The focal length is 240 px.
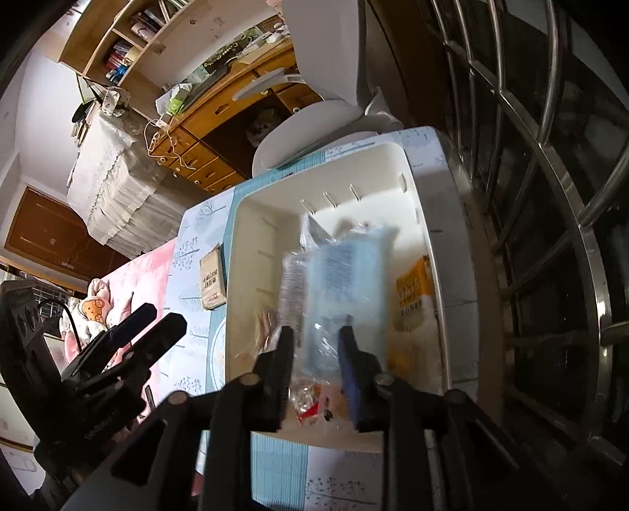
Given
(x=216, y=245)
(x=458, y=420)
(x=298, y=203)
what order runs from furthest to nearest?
(x=216, y=245) → (x=298, y=203) → (x=458, y=420)

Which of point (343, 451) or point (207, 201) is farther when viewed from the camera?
point (207, 201)

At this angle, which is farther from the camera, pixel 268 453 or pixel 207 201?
pixel 207 201

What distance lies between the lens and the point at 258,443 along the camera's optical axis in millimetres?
308

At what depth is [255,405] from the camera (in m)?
0.07

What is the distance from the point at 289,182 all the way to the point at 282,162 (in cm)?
15.0

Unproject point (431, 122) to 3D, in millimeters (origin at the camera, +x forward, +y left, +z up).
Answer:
(659, -407, 524)

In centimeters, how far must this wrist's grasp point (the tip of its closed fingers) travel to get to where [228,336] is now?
19.2

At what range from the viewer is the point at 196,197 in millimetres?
1510

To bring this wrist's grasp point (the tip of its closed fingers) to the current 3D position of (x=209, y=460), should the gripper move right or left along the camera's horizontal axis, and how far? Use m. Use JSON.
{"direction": "left", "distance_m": 0.029}

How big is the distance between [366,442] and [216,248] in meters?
0.44

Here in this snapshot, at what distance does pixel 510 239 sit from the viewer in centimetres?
40.2

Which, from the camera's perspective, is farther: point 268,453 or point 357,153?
point 268,453

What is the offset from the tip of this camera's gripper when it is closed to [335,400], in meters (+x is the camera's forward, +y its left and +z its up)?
(0.065, -0.017, -0.081)

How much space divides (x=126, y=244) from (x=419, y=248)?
2591mm

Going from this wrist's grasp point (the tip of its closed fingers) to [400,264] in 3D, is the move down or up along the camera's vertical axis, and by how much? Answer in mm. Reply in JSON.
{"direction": "up", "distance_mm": 44}

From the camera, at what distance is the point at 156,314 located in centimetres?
19.1

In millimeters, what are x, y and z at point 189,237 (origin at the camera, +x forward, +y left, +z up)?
(565, 331, 88)

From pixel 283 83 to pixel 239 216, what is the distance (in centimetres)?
82.3

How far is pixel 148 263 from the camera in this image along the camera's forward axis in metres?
0.96

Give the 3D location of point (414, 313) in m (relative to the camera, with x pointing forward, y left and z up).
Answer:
(0.230, -0.101, -0.044)

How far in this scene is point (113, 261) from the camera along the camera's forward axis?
9.349 feet

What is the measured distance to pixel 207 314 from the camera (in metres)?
0.44

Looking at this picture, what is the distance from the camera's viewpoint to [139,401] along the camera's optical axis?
0.296ft

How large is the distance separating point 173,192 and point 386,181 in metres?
1.54

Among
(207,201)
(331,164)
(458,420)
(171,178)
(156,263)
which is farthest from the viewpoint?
(171,178)

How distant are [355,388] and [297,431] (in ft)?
0.67
